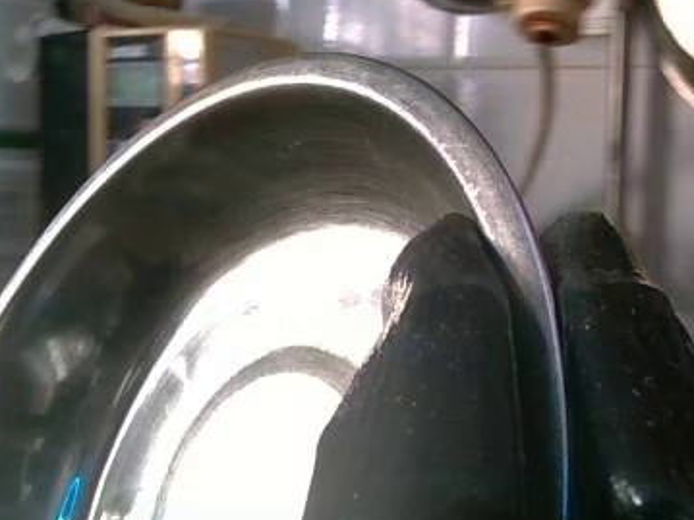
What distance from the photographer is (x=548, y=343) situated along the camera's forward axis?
0.073 metres

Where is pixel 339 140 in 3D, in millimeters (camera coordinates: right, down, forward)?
(-1, -22, 140)

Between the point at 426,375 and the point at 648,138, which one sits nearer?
the point at 426,375

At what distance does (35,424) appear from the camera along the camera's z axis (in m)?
0.183

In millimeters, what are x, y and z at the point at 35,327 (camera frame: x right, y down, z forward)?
(-67, 14, 180)

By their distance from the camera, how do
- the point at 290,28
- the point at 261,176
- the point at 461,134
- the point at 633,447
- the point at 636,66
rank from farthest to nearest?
the point at 290,28 → the point at 636,66 → the point at 261,176 → the point at 461,134 → the point at 633,447

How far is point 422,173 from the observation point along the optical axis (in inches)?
4.68

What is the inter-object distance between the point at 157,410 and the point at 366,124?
0.294ft

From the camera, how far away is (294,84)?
0.437 feet

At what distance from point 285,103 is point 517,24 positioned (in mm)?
334

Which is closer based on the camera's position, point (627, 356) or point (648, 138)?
point (627, 356)

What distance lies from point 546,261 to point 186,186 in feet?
0.330

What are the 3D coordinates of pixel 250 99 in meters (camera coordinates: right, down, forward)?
(-0.017, -0.030, 0.144)

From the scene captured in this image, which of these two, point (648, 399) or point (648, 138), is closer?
point (648, 399)

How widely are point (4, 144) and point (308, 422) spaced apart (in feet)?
2.557

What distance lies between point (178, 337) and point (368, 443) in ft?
0.422

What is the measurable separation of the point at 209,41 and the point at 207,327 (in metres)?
0.475

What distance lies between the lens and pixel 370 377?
0.220ft

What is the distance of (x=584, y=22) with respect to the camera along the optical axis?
16.27 inches

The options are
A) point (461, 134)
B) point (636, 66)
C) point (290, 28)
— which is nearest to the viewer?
point (461, 134)

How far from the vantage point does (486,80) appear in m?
0.667

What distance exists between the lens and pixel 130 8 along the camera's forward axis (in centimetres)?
69.0

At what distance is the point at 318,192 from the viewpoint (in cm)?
15.7
